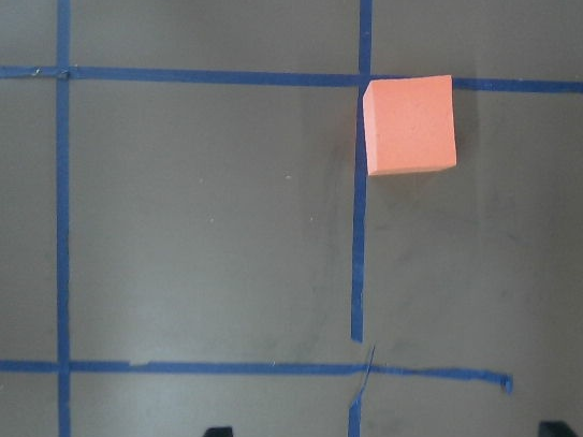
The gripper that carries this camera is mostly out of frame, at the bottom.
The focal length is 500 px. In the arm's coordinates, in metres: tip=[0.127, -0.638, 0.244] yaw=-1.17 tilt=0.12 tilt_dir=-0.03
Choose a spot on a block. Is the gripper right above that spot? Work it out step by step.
Block: at (406, 112)
Where the gripper would land: (347, 327)
Error right in the image ≈ 0.041 m
Error up in the image ≈ 0.160 m
Image right, in the arm's axes = (cos(yaw), sin(yaw)) = (cos(-1.17), sin(-1.17)) = (0.390, -0.921)
Image up, in the arm's axes = (-sin(yaw), cos(yaw)) = (0.921, 0.390)
Move = error right × image right + error up × image up = 0.041 × (0.390, -0.921) + 0.160 × (0.921, 0.390) = (0.163, 0.025) m
New position = tip + move = (0.127, -0.638) + (0.163, 0.025) = (0.290, -0.613) m
Distance to move = √(0.163² + 0.025²) = 0.165 m
Lined up (within 0.02 m)? 0.165 ≥ 0.02, so no
